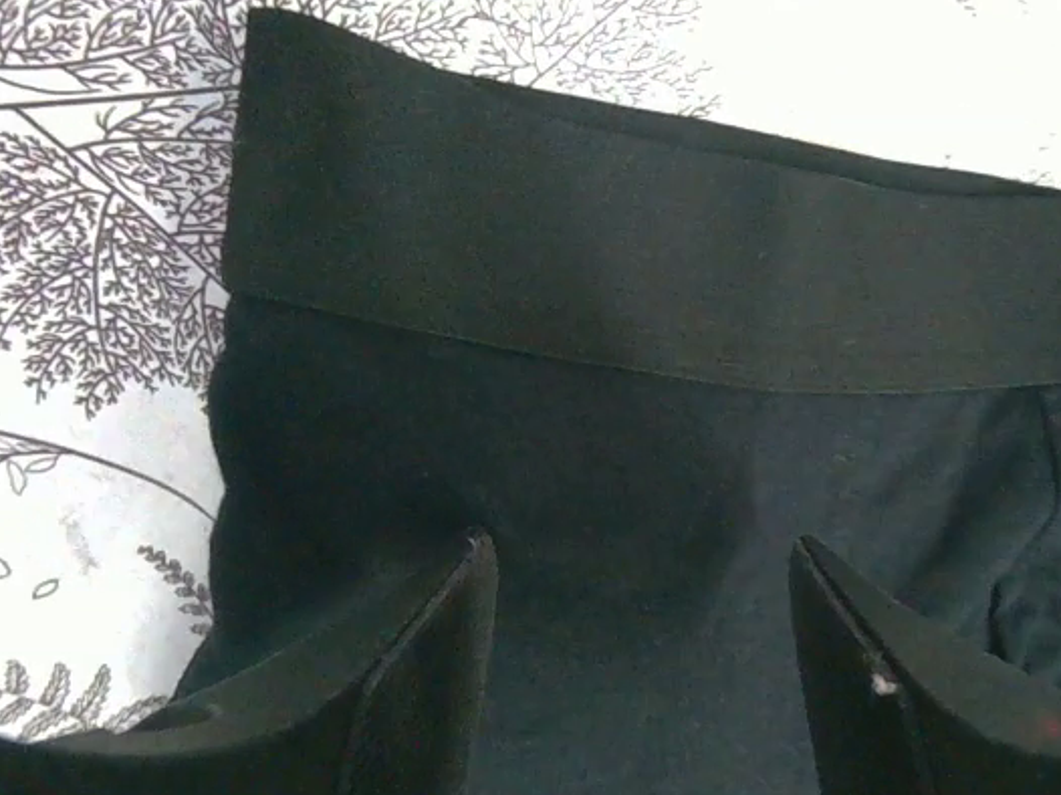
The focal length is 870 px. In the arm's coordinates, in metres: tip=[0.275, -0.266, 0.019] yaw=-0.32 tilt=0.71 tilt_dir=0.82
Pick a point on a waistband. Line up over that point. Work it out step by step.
Waistband: at (848, 269)
Going straight down, the gripper lands at: (621, 525)
Offset right in the image ≈ 0.045 m
Offset up in the image ≈ 0.045 m
Image right, in the arm's axes = (cos(yaw), sin(yaw)) = (cos(-0.32), sin(-0.32)) = (0.949, -0.315)
Image up, in the arm's axes = (-sin(yaw), cos(yaw)) = (0.315, 0.949)
Move = offset right * image right + offset up * image up = 0.045 * (0.949, -0.315) + 0.045 * (0.315, 0.949) = (0.057, 0.029) m
New position = tip + move = (0.275, -0.266) + (0.057, 0.029) = (0.332, -0.237) m
Length of the move = sqrt(0.057^2 + 0.029^2) = 0.064 m
Lined up before moving (within 0.02 m)? 0.064 >= 0.02, so no
